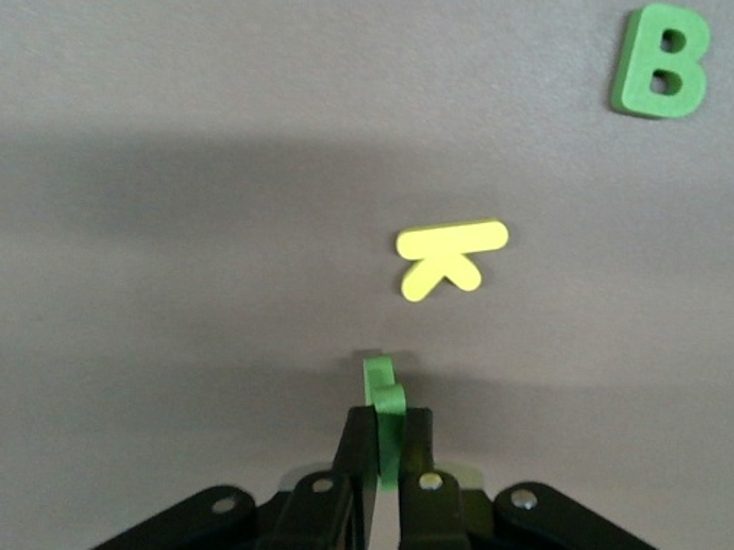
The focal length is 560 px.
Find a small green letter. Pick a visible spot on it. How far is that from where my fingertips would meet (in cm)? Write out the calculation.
Where the fingertips would meet: pixel (390, 437), depth ≈ 16.4 cm
Small green letter: pixel (660, 80), depth ≈ 17.0 cm
Ahead = object depth − fingertip depth = 17.0 − 16.4 = 0.6 cm
Right of the fingertips ≈ 8.2 cm
Down from the fingertips ≈ -10.7 cm
Distance = √(ahead² + right² + down²) = √(0.6² + 8.2² + (-10.7)²) = 13.5 cm
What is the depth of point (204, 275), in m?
0.176
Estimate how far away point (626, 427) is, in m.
0.193
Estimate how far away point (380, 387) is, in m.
0.161
